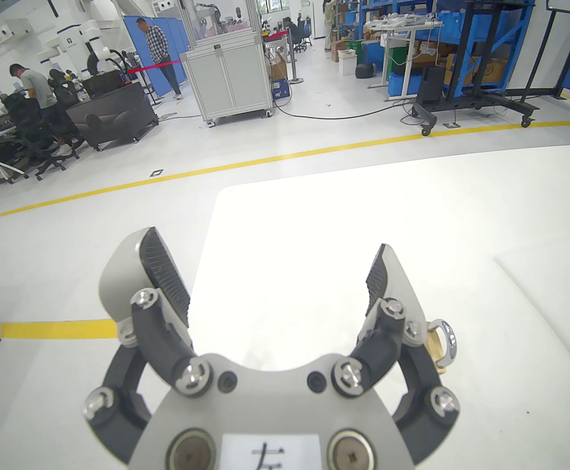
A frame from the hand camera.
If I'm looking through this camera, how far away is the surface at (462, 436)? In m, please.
Estimated at 0.160 metres.
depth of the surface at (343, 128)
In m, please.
It's about 2.240 metres away.
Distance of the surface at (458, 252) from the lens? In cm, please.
Somewhere near 27.8 centimetres.
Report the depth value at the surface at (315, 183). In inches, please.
It's about 17.0 inches away.
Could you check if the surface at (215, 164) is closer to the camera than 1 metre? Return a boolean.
false
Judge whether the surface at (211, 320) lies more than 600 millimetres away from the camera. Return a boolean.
false
